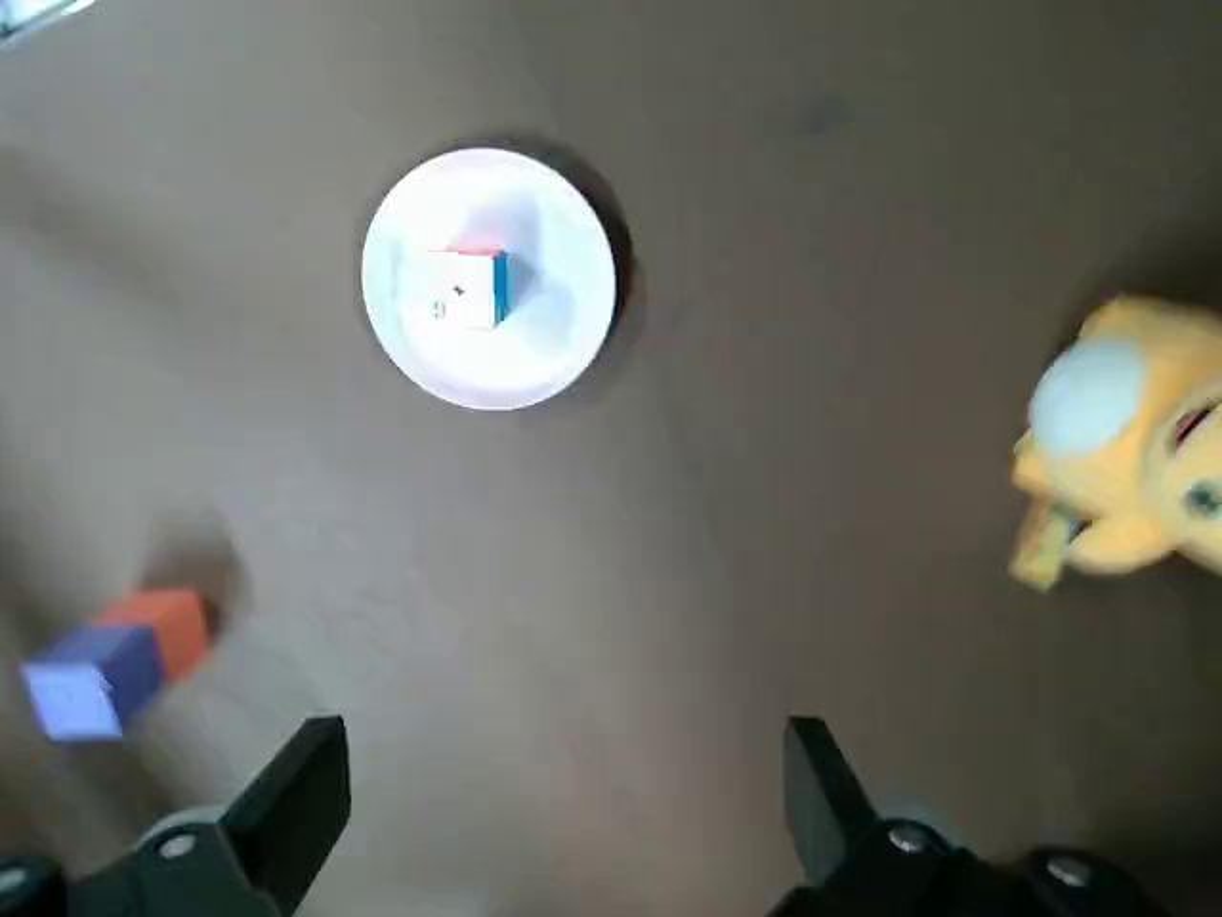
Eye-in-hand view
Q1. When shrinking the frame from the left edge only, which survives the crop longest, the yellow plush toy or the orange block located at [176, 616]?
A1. the yellow plush toy

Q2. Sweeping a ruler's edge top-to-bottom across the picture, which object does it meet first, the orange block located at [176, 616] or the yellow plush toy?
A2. the yellow plush toy

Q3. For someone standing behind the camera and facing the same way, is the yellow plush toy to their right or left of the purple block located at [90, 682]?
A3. right

